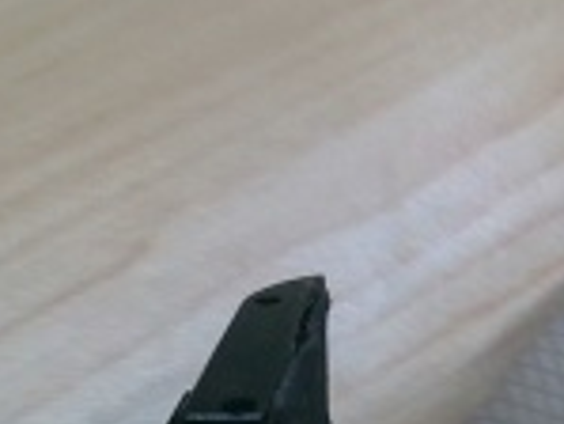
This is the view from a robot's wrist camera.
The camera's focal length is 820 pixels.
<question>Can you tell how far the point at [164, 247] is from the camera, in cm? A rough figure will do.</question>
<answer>I'd say 16 cm.</answer>
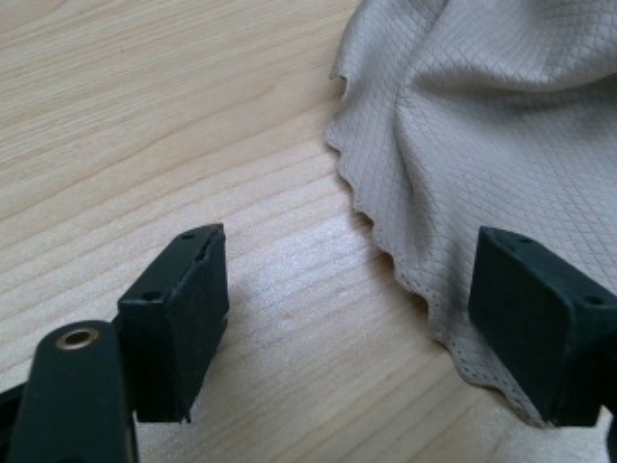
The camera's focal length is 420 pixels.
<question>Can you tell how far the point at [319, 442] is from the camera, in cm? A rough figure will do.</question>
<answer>I'd say 9 cm.</answer>
